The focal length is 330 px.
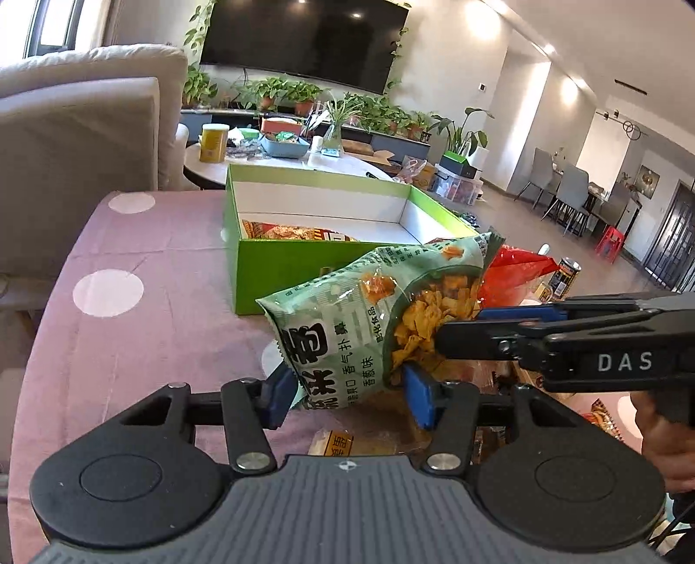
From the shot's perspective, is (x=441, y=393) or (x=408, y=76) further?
(x=408, y=76)

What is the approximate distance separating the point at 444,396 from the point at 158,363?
182 millimetres

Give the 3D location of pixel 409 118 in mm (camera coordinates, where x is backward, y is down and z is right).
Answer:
(-2617, -1562, 568)

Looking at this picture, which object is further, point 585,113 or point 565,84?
point 585,113

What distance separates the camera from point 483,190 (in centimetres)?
377.7

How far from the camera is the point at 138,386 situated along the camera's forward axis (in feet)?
0.556

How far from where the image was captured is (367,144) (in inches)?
101.19

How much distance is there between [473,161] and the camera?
2.850 metres

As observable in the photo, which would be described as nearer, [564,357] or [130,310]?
[564,357]

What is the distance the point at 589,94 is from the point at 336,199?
5.577 m

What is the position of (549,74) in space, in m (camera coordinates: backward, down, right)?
(-2.971, -2.880, 2.695)

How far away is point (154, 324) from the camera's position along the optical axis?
214 mm

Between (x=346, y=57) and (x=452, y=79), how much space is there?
1194 mm

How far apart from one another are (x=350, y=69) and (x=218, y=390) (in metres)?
2.821

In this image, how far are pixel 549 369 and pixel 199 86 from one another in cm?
244.8

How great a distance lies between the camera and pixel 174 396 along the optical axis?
84mm

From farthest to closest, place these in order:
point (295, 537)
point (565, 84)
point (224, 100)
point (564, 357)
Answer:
point (565, 84) → point (224, 100) → point (564, 357) → point (295, 537)

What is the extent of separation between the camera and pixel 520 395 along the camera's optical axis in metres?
0.086

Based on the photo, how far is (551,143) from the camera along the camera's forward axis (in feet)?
12.197

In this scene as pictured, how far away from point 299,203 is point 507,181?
4.436 meters

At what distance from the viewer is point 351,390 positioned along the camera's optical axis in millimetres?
140

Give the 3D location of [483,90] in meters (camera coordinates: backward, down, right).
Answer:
(-2.869, -2.215, 1.515)

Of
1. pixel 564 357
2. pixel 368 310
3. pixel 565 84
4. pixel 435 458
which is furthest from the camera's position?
pixel 565 84
